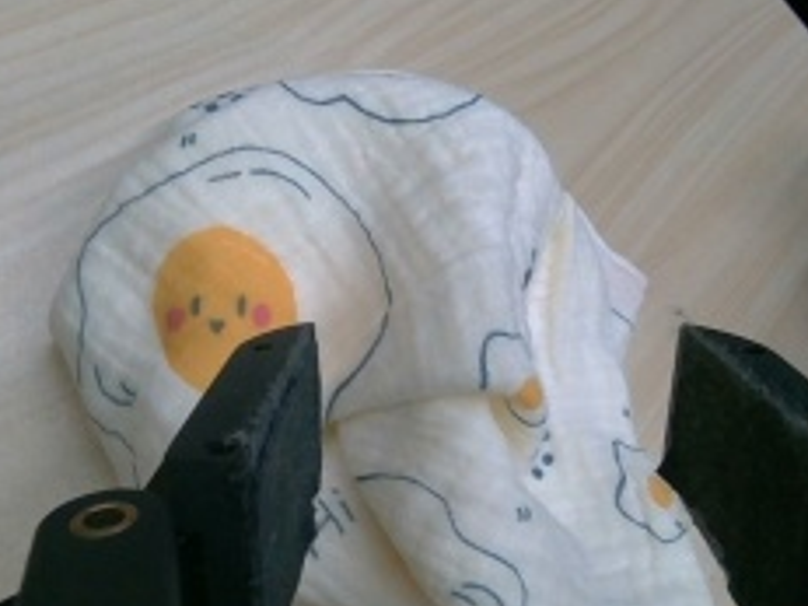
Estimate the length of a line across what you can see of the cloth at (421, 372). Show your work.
True span ≈ 16.8 cm
Opposite edges: (133, 169), (702, 571)
Span in the image = sqrt((702 - 133)^2 + (571 - 169)^2) = 697 px
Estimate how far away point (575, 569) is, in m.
0.169
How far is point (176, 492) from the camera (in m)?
0.070
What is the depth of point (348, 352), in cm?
15.8
